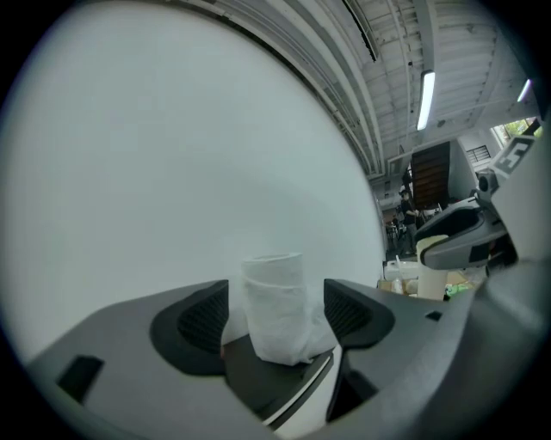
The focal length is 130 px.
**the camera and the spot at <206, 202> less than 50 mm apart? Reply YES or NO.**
NO

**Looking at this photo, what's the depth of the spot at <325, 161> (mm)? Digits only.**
459

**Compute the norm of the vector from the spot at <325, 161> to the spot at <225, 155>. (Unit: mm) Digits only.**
417

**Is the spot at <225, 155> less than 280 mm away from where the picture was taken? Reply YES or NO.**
YES

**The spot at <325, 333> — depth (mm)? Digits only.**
231

